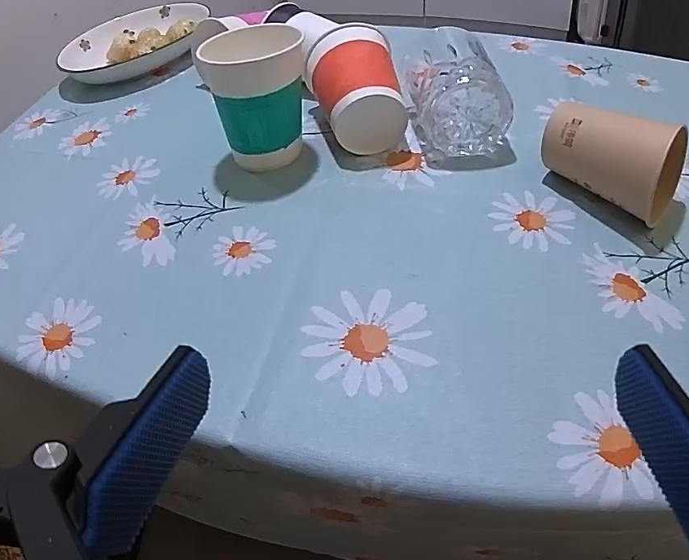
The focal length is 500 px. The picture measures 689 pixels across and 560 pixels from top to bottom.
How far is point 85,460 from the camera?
7.6cm

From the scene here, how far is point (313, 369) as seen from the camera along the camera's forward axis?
24.7cm

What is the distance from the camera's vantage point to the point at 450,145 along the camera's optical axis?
1.151 feet

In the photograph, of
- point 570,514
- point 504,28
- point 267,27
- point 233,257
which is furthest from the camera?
point 504,28

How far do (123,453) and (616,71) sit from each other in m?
0.546

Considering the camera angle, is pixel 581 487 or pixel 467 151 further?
pixel 467 151

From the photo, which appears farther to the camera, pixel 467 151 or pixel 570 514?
pixel 467 151

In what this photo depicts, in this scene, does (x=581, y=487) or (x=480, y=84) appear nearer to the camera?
(x=581, y=487)

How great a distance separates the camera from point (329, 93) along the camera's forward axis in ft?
1.137

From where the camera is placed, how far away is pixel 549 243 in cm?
28.8

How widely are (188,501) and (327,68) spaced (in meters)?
0.359

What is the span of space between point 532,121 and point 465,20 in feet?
4.511

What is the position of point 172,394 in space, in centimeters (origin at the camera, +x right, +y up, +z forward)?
(-3.7, -2.5, 10.1)

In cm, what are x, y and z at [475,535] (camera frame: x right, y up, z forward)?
(6.0, -12.9, 21.9)

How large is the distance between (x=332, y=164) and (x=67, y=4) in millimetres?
804

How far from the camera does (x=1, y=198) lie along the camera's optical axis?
0.378 meters

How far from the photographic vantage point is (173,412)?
101 mm

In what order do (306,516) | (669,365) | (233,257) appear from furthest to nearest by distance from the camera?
(233,257) > (306,516) > (669,365)

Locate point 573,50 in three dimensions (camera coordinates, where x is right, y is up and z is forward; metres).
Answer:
(0.255, 0.254, 0.477)

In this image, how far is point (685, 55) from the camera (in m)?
0.913

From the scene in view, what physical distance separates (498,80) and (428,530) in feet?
0.941

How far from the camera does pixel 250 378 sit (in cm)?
24.6

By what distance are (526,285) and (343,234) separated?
0.377 feet
